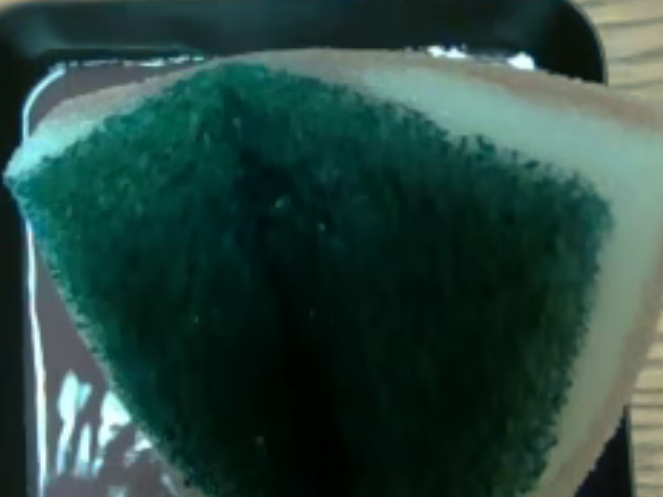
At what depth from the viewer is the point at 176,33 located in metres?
0.285

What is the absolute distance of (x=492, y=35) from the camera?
11.36 inches

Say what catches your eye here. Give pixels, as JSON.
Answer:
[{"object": "folded sponge", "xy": [331, 314]}]

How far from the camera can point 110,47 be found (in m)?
0.292

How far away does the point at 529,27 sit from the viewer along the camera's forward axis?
11.02 inches

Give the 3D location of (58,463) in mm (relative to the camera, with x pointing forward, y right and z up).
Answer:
(291, -85, -67)

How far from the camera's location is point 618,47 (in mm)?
304

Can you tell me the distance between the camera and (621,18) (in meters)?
0.305

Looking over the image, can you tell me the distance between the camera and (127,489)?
0.956 ft

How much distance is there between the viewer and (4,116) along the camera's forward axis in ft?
0.937
